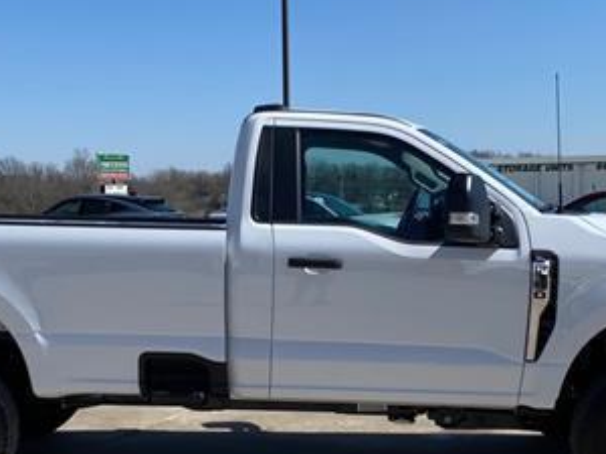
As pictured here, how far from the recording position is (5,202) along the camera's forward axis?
53.1 meters

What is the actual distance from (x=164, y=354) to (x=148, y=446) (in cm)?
166

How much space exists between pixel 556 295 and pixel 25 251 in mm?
2708

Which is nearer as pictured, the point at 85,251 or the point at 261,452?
the point at 85,251

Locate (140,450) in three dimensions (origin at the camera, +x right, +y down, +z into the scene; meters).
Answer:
(-1.05, 1.45, 6.68)

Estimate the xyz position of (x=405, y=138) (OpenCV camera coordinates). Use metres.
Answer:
(0.53, -0.46, 5.46)

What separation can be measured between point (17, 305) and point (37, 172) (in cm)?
5689

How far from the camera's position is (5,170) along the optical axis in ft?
195

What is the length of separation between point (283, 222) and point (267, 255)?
204 mm

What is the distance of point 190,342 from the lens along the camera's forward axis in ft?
17.5

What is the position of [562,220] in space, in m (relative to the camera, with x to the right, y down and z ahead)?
(1.30, -0.03, 5.26)

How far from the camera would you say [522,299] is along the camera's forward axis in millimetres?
5197

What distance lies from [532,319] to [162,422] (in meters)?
3.29

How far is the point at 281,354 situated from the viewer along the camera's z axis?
17.4 feet

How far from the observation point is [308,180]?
17.9 ft

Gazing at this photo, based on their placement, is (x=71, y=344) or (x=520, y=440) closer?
(x=71, y=344)

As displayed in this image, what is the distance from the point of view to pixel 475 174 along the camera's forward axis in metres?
5.25

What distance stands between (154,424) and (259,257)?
2.65m

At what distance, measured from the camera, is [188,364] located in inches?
211

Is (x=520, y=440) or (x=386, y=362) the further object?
(x=520, y=440)

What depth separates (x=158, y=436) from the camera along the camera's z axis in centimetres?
707
